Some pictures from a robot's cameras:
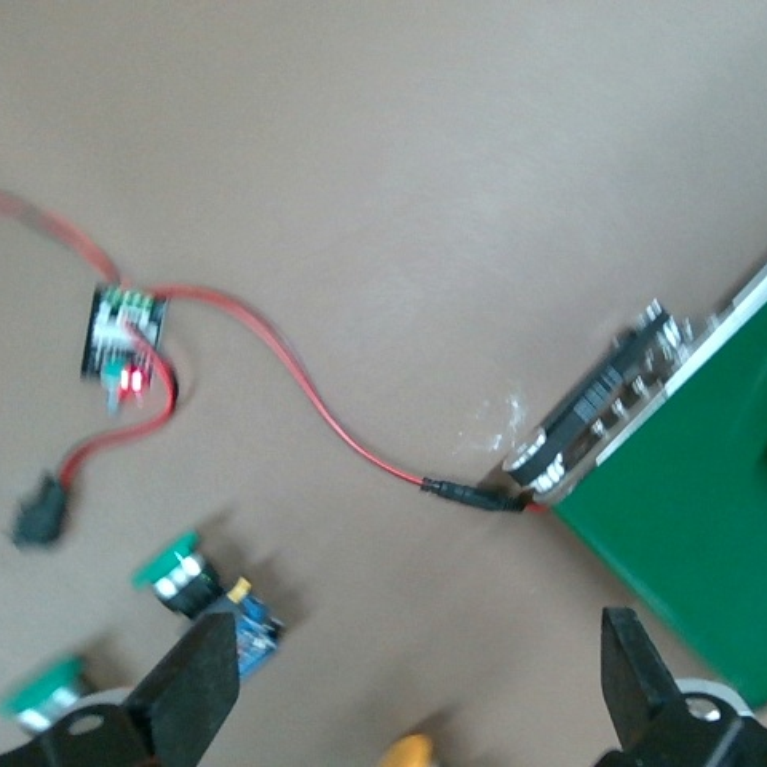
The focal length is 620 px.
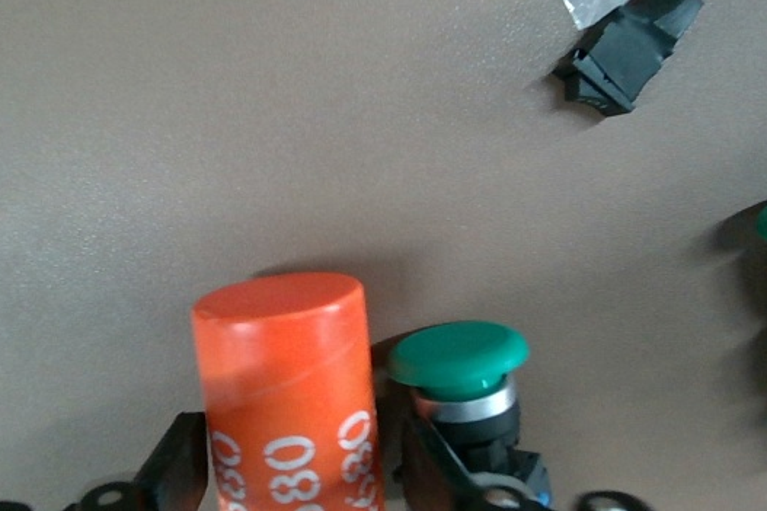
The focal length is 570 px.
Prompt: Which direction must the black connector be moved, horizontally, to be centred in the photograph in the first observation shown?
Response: Right

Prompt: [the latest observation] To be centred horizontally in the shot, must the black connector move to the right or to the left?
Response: Left

